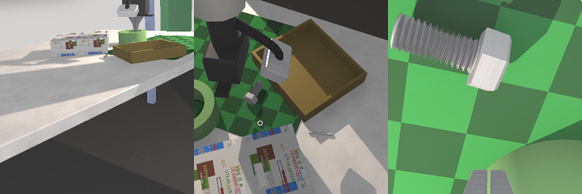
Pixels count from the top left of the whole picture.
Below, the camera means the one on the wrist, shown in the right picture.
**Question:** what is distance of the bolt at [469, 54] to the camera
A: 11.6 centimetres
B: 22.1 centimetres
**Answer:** A

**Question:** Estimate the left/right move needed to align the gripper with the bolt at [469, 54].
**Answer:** left by 0.9 centimetres

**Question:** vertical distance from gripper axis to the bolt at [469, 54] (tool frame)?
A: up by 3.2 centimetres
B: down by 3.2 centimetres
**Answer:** A

